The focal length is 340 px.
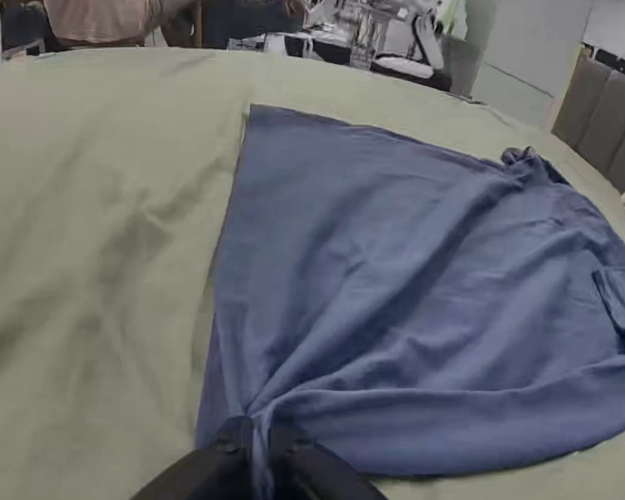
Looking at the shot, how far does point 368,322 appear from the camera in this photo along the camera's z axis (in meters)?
0.190

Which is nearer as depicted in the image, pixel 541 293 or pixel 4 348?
pixel 4 348

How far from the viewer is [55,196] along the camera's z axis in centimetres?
23.0

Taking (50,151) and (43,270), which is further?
(50,151)

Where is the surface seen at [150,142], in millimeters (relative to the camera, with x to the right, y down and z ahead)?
(-166, -116, 324)

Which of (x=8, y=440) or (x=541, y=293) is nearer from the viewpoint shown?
(x=8, y=440)

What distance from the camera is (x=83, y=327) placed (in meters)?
0.152

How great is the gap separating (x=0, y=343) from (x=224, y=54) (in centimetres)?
85.5

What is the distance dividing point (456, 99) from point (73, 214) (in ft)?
3.526

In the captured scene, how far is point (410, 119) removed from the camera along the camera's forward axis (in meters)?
0.590

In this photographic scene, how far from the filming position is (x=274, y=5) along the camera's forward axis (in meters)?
1.569

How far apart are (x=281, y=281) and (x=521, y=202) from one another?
13.76 inches

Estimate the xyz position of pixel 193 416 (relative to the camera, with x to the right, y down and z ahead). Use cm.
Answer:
(-5.2, 7.4, 13.6)

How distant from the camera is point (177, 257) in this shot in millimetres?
209

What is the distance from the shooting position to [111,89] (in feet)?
1.503

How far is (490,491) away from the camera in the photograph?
0.448ft

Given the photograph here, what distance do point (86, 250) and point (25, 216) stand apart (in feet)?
0.254

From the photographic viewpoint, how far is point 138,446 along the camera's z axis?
0.117m

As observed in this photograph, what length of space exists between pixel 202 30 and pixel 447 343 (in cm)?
198.5

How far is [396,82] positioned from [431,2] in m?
2.210

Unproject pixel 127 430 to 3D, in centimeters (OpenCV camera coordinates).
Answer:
(-7.8, 7.9, 12.1)

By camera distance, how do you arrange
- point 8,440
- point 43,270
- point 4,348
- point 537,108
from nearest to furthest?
1. point 8,440
2. point 4,348
3. point 43,270
4. point 537,108

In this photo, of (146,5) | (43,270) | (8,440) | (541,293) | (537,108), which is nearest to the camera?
(8,440)
